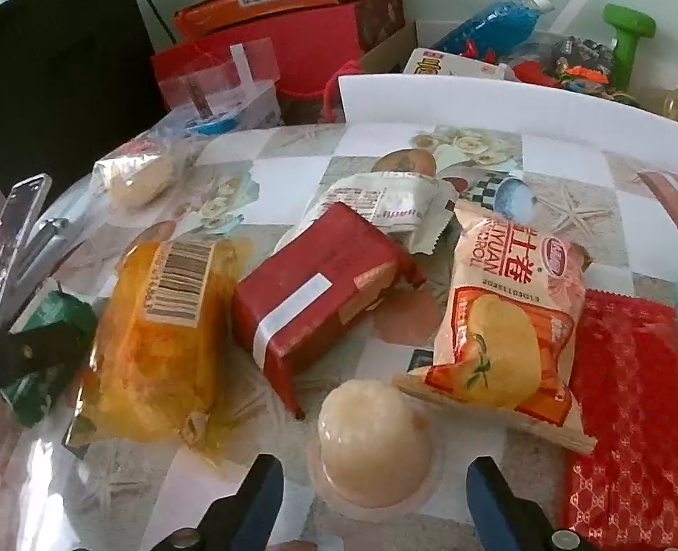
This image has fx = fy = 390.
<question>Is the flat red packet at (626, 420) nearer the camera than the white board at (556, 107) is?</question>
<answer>yes</answer>
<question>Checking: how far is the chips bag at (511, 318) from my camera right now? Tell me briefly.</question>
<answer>Estimated at 4.6 inches.</answer>
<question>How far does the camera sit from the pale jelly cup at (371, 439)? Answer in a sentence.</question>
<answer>It's about 3.9 inches away.</answer>
